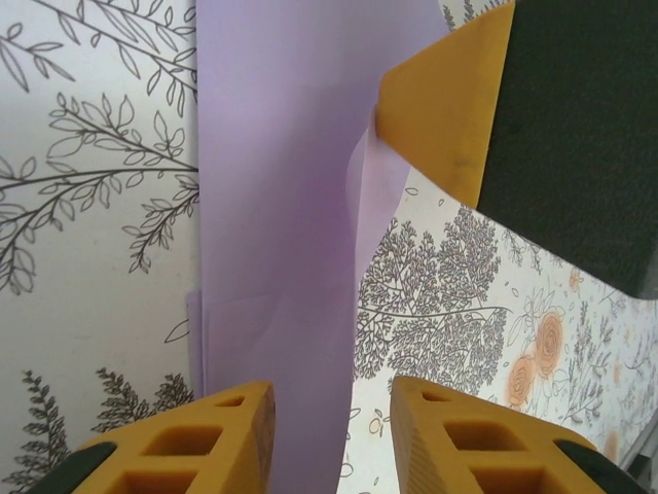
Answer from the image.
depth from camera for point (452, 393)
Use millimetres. 81 mm.
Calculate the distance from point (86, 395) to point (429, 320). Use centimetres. 12.0 cm.
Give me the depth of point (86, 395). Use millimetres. 84 mm.
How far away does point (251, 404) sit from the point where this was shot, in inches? 3.0 in.
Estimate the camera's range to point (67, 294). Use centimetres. 8.2 cm.
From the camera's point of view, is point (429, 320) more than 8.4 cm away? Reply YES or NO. YES.
